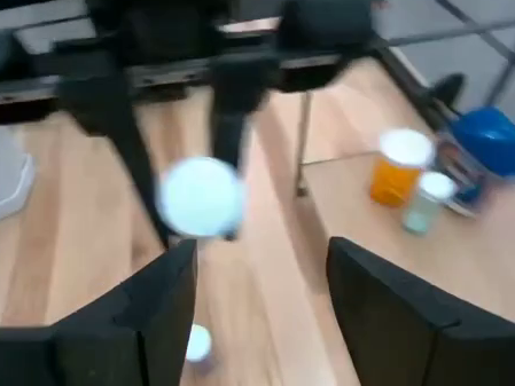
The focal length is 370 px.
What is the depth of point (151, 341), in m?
0.064
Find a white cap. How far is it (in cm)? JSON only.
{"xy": [405, 144], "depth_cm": 32.6}
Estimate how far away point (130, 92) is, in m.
0.147
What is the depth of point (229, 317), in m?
0.356
